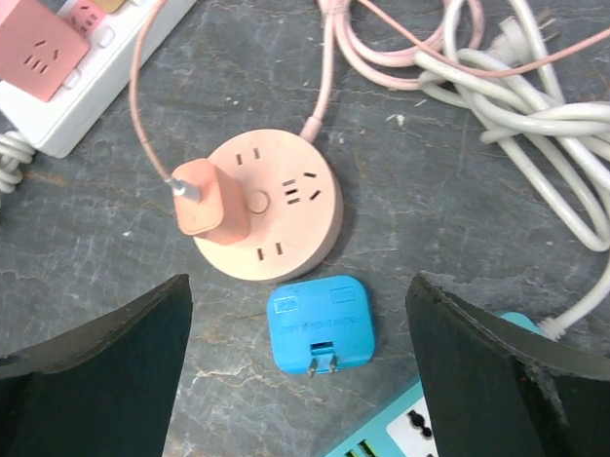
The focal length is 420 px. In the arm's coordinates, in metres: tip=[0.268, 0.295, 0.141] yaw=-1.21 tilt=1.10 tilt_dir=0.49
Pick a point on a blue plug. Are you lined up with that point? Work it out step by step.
Blue plug: pixel (321, 323)
Going straight down, the gripper lands at: (345, 298)
Gap right in the picture ≈ -0.016 m
Gap up in the picture ≈ -0.015 m
Picture right, in the arm's axes = (cos(yaw), sin(yaw)) = (cos(-1.21), sin(-1.21)) = (0.353, -0.936)
Picture up, in the arm's axes = (-sin(yaw), cos(yaw)) = (0.936, 0.353)
Move = gap right * picture right + gap up * picture up = -0.016 * (0.353, -0.936) + (-0.015) * (0.936, 0.353) = (-0.020, 0.010) m
Target = tip + move = (0.268, 0.295) + (-0.020, 0.010) = (0.248, 0.305) m
Length of the move = sqrt((-0.020)^2 + 0.010^2) = 0.022 m
Lined up (within 0.02 m)? 0.022 >= 0.02, so no
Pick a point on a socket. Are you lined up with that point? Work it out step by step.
Socket: pixel (266, 158)
Going straight down, the gripper lands at: (345, 298)
Gap right in the picture ≈ -0.049 m
Gap up in the picture ≈ 0.091 m
Picture right, in the arm's axes = (cos(yaw), sin(yaw)) = (cos(-1.21), sin(-1.21)) = (0.353, -0.936)
Picture up, in the arm's axes = (-sin(yaw), cos(yaw)) = (0.936, 0.353)
Move = gap right * picture right + gap up * picture up = -0.049 * (0.353, -0.936) + 0.091 * (0.936, 0.353) = (0.068, 0.078) m
Target = tip + move = (0.268, 0.295) + (0.068, 0.078) = (0.336, 0.373) m
Length of the move = sqrt(0.068^2 + 0.078^2) = 0.103 m
Lined up (within 0.02 m)? 0.103 >= 0.02, so no
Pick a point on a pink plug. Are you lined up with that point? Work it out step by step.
Pink plug: pixel (8, 34)
Going straight down, the gripper lands at: (345, 298)
Gap right in the picture ≈ -0.214 m
Gap up in the picture ≈ 0.173 m
Picture right, in the arm's axes = (cos(yaw), sin(yaw)) = (cos(-1.21), sin(-1.21)) = (0.353, -0.936)
Picture up, in the arm's axes = (-sin(yaw), cos(yaw)) = (0.936, 0.353)
Move = gap right * picture right + gap up * picture up = -0.214 * (0.353, -0.936) + 0.173 * (0.936, 0.353) = (0.086, 0.261) m
Target = tip + move = (0.268, 0.295) + (0.086, 0.261) = (0.354, 0.556) m
Length of the move = sqrt(0.086^2 + 0.261^2) = 0.275 m
Lined up (within 0.02 m)? 0.275 >= 0.02, so no
